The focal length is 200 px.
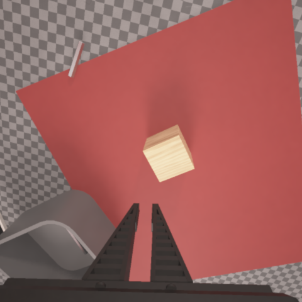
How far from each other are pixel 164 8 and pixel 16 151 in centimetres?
25.4

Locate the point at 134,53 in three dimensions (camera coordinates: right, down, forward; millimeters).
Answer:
(-18, -105, 218)

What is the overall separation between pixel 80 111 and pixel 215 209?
8.81 inches

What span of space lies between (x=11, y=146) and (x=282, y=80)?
0.342 metres

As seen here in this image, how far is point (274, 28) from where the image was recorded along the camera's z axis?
0.198 m

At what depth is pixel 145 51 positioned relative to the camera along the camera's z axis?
216 mm

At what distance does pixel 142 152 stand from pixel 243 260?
0.781 feet

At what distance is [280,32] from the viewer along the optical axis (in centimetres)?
19.8

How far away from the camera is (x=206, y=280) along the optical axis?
0.344 m

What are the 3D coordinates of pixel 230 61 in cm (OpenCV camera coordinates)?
(8.4, -9.4, 21.2)

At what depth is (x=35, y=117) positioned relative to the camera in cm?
25.6

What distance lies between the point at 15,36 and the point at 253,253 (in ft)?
1.398

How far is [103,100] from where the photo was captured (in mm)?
241

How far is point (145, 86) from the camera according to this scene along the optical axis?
0.755 ft

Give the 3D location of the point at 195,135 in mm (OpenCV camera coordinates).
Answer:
(54, -19, 247)

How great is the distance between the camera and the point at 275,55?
206mm

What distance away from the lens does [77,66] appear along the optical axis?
0.749 feet

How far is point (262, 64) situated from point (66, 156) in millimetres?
259
